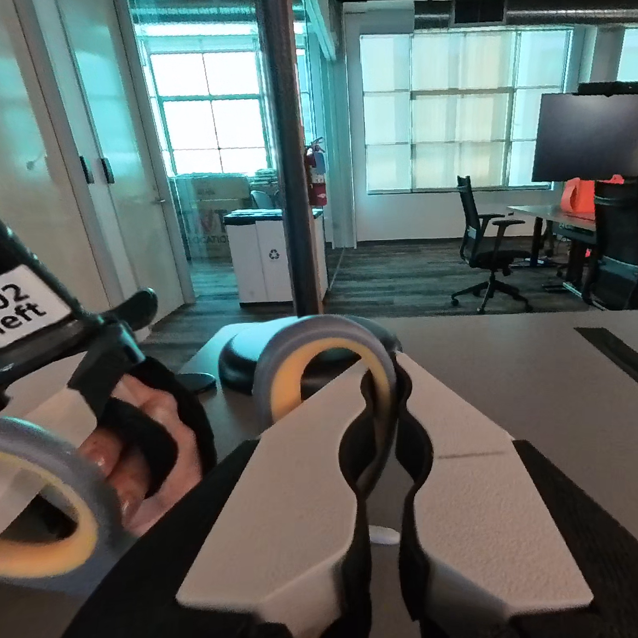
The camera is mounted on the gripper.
depth reading for point (111, 303) (metres): 3.3
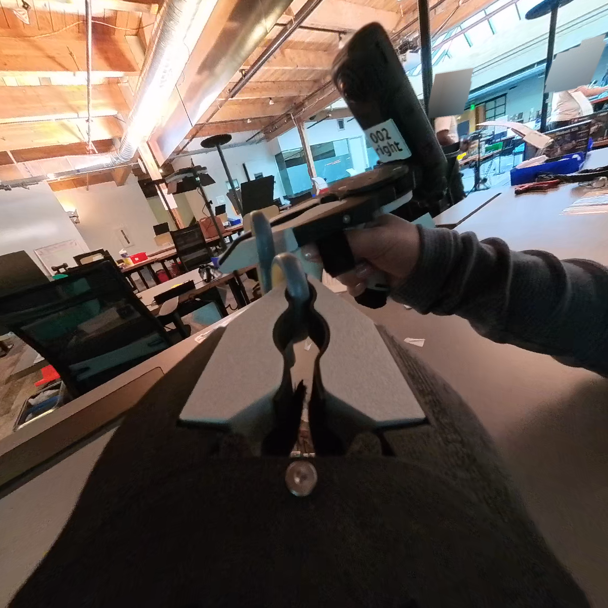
depth reading for point (2, 146) (metres): 4.3
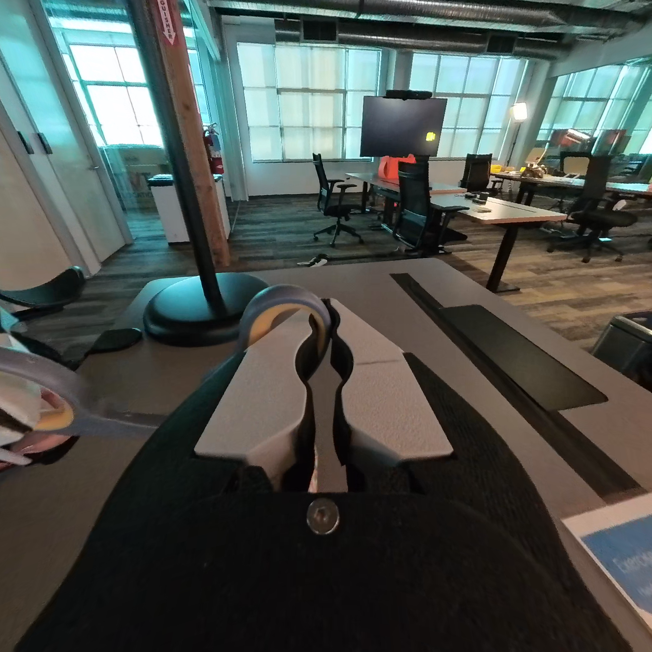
depth reading for point (621, 525) (metres): 0.2
